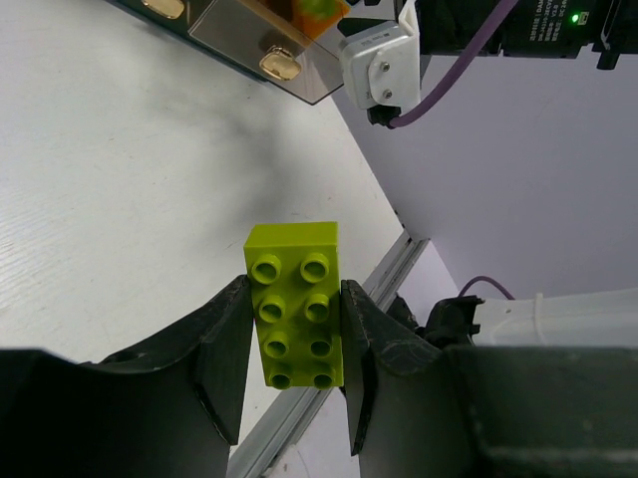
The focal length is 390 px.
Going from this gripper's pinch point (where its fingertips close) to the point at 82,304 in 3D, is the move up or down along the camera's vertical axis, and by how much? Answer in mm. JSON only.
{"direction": "down", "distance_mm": 31}

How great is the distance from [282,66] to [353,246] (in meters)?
0.284

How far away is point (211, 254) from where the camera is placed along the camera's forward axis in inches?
15.62

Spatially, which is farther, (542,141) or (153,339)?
(542,141)

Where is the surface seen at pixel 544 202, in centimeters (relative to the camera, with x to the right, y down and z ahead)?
(37.4, -6.4, 62.3)

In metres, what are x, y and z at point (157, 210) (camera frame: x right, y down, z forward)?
(-0.145, -0.030, 0.367)

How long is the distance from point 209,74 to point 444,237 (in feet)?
1.629

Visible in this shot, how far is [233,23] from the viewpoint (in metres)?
0.334

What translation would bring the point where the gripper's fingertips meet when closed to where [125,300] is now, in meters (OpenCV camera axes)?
(-0.149, 0.031, 0.173)

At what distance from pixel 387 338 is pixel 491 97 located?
614 millimetres

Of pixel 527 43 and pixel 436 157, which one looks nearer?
pixel 527 43

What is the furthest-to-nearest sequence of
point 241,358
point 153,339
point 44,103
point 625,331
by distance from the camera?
point 625,331, point 44,103, point 241,358, point 153,339

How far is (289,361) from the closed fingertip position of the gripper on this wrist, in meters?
0.029

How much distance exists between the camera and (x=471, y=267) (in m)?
0.737

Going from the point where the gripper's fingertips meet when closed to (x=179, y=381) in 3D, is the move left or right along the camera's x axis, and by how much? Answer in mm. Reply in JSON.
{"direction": "left", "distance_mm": 17}

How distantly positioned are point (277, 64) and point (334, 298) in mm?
296

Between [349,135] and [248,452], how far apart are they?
49.3cm

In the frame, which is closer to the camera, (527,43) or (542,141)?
(527,43)

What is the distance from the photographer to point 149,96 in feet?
1.299

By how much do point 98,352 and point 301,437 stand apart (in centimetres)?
22.3

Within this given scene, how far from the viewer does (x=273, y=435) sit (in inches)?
15.22

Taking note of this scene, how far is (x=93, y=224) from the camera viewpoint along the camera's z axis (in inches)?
12.66

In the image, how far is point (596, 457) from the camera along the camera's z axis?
0.029 metres

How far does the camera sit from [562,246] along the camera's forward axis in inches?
25.19

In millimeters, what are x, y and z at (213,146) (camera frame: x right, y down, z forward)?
(-109, -108, 438)

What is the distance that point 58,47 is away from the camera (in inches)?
13.46

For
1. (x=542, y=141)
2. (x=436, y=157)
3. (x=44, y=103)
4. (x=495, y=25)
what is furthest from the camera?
(x=436, y=157)
